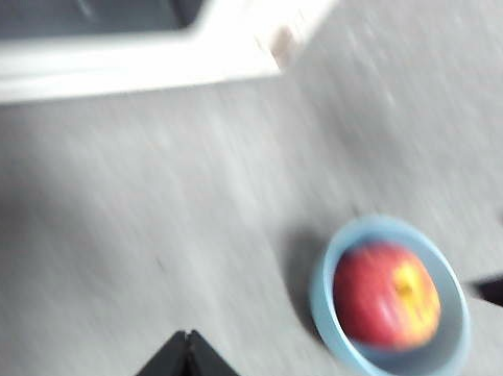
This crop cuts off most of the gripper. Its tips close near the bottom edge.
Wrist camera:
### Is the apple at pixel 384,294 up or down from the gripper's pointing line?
Go down.

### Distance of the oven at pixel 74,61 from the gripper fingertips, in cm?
The oven at pixel 74,61 is 26.8 cm away.

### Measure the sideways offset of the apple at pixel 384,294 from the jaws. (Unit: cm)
Best guess: 14.0 cm to the right.

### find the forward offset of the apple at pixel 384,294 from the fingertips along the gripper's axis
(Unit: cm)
Around 20.0 cm forward.

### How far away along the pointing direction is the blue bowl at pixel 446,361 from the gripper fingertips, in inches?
7.4 in along the approach axis.

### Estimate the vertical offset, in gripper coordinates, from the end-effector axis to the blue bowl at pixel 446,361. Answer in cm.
Move 12.4 cm down.

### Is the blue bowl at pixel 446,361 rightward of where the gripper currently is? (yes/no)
yes

